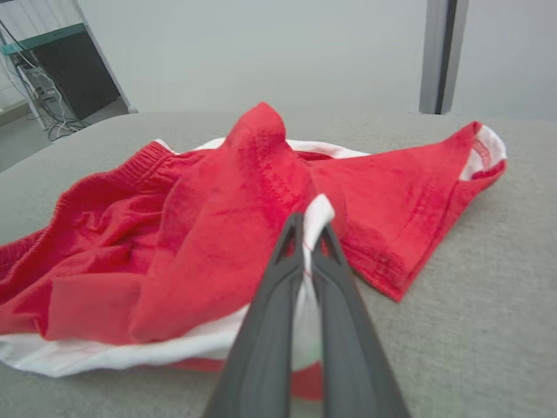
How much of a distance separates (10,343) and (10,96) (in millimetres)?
2843

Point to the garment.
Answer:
(202, 232)

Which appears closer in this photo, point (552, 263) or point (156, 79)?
point (552, 263)

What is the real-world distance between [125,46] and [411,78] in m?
0.837

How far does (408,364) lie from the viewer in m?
0.121

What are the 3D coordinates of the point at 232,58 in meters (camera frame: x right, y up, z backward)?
(-0.115, 0.382, -0.726)

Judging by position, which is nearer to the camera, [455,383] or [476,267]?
[455,383]

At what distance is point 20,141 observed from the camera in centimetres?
201.7

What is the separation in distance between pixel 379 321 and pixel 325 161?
125 millimetres

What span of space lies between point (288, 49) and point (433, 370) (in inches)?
26.71

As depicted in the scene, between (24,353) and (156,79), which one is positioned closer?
(24,353)

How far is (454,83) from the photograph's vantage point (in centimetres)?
51.1

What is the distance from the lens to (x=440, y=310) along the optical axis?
13.4cm

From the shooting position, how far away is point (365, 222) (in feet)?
0.536

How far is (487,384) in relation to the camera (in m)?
0.108

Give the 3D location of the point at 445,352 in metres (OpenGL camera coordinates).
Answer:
(0.076, -0.066, -0.120)

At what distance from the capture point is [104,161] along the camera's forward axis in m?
0.379

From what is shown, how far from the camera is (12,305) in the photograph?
16.6 centimetres
